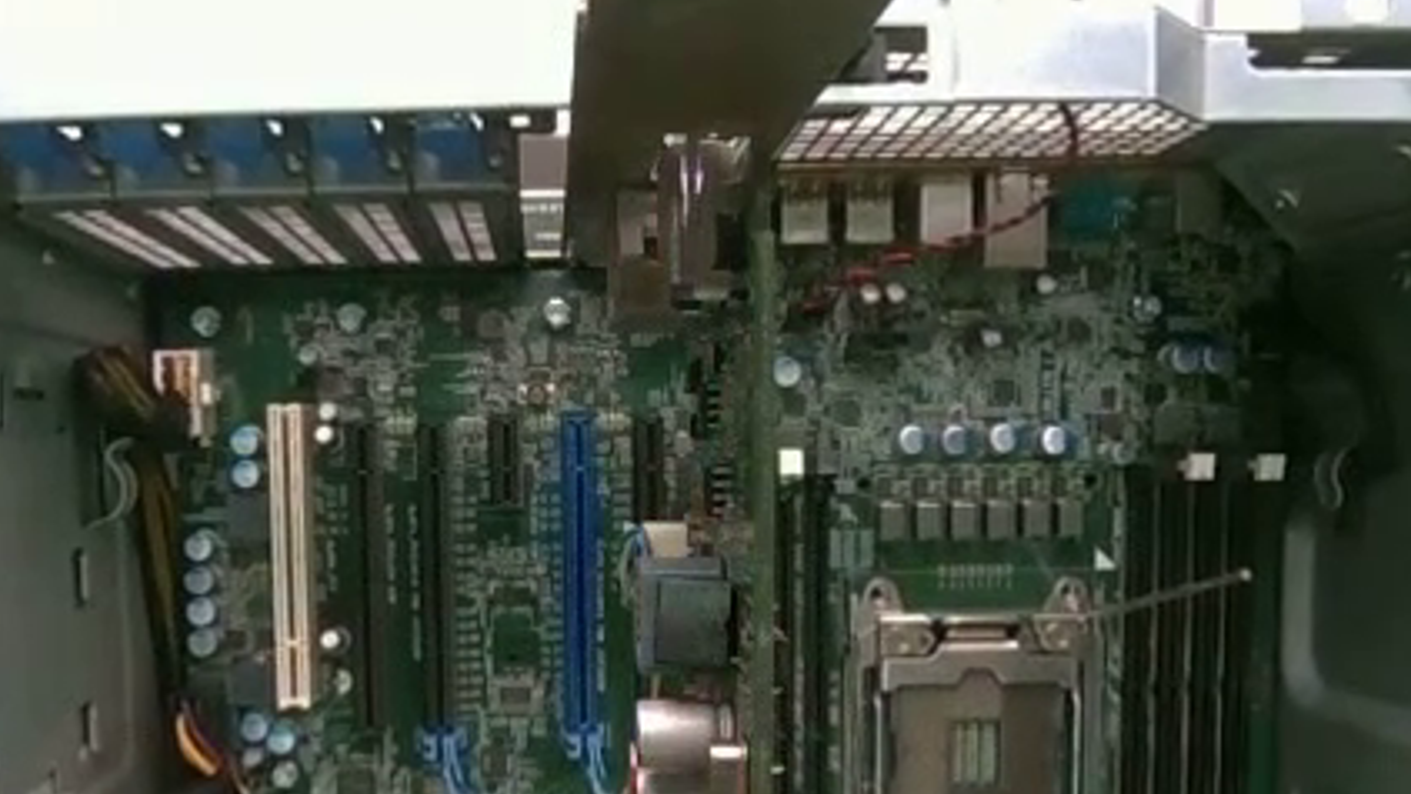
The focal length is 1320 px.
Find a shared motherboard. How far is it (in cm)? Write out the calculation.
Pixel: (485, 535)
Edge pixels: (185, 642), (1269, 642)
Apparent size = 1269 - 185 = 1084 px
Actual size ≈ 31.7 cm
Depth = focal length * actual size / apparent size = 1320 * 31.7 / 1084 = 38.6 cm
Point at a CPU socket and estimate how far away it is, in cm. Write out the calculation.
Pixel: (965, 708)
Edge pixels: (845, 751), (1082, 743)
Apparent size = sqrt((1082 - 845)^2 + (751 - 743)^2) = 237 px
Actual size ≈ 7.0 cm
Depth = focal length * actual size / apparent size = 1320 * 7.0 / 237 = 39.0 cm
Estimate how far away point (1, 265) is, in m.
0.276
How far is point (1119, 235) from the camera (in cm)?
37.6
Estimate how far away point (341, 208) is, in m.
0.283
